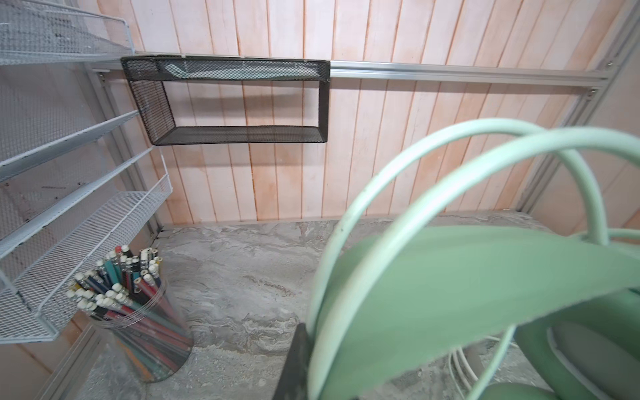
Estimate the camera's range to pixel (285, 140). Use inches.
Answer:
Roughly 17.0in from the viewpoint.
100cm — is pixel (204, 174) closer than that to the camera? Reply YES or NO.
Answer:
YES.
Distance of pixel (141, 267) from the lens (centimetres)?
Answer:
Maybe 29.2cm.
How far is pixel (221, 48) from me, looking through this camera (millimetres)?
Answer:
478mm or so.
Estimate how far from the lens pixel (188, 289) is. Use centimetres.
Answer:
47.0cm, roughly.
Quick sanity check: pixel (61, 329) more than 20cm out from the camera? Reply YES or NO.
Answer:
YES.
